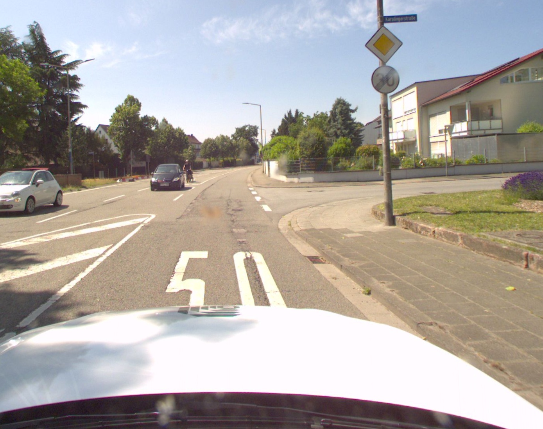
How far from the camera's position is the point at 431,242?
6.91 meters

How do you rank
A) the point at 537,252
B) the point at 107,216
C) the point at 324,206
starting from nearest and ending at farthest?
the point at 537,252 < the point at 107,216 < the point at 324,206

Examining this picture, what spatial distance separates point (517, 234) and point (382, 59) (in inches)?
165

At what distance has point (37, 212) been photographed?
11.9 metres

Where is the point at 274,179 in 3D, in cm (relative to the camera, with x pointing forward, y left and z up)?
(2924, -6, 265)

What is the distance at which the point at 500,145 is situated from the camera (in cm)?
2703

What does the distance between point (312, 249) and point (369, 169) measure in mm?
18974

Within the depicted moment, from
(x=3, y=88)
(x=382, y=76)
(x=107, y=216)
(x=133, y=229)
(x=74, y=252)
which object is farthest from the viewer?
(x=3, y=88)

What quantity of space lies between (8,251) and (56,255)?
41.8 inches

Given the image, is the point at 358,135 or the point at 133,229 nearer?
the point at 133,229

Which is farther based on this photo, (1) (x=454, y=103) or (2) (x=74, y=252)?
(1) (x=454, y=103)

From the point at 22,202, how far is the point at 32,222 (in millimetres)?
2378

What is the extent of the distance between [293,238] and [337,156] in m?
18.8

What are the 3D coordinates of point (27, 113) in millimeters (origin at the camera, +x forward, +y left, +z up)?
(28006, 20416, 8201)

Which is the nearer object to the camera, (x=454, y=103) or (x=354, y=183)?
(x=354, y=183)

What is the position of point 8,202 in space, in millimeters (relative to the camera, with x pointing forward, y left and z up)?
(10982, 8443, 289)

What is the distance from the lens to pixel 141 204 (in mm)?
14468

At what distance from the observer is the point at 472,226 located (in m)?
7.03

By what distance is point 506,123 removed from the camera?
3584 centimetres

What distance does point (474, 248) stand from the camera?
6316 millimetres

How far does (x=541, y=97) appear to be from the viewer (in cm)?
3559

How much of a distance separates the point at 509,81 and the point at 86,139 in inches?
1723

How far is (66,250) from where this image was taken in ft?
21.3
